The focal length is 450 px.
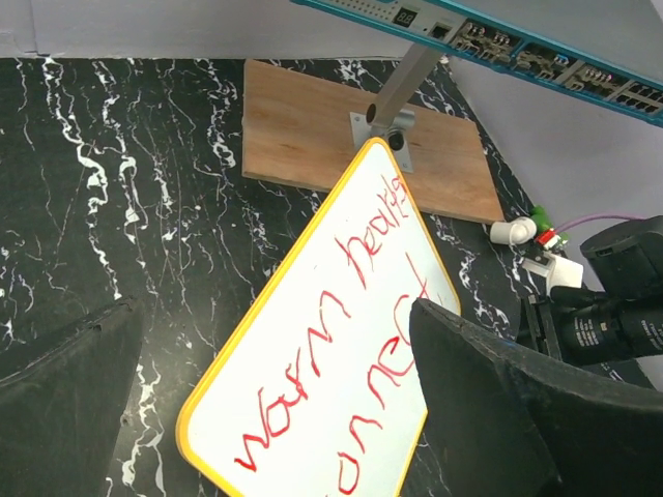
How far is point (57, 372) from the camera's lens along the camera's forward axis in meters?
0.087

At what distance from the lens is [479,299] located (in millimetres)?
671

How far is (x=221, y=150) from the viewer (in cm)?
59.6

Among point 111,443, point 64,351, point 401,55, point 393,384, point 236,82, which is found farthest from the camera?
point 401,55

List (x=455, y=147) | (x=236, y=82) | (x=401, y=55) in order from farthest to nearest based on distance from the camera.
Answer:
(x=401, y=55), (x=455, y=147), (x=236, y=82)

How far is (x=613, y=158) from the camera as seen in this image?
76.2cm

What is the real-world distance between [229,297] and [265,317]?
0.628ft

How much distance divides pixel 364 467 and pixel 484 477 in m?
0.349

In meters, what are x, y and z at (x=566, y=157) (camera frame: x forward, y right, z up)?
(0.820, 0.403, 0.157)

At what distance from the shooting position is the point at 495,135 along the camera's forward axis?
91.6 centimetres

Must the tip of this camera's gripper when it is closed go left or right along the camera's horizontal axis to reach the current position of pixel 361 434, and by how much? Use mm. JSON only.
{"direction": "right", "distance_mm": 45}

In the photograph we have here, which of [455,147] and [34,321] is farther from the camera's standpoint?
[455,147]

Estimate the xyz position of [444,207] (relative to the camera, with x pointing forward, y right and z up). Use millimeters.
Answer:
(718, 173, 63)

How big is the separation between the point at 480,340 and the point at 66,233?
473 millimetres

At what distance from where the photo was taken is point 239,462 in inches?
11.69

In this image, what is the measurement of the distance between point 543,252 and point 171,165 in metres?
0.457

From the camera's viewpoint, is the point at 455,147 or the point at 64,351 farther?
the point at 455,147

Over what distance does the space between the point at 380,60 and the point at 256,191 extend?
42.2 centimetres

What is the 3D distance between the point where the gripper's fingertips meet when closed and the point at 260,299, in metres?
0.179

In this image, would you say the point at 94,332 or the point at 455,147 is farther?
the point at 455,147

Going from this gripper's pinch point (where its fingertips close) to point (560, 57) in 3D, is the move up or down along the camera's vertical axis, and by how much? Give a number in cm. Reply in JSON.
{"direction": "up", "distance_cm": 19.1}

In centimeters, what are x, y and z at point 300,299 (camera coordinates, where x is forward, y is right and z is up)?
(35.6, -2.5, -4.1)

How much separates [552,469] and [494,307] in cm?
63.8

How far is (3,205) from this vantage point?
1.433 ft

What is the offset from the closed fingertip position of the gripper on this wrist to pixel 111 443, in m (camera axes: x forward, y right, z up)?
(-0.032, -0.041, -0.035)

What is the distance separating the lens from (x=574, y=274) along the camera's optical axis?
53.6 centimetres

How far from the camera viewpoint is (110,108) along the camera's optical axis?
54.9 centimetres
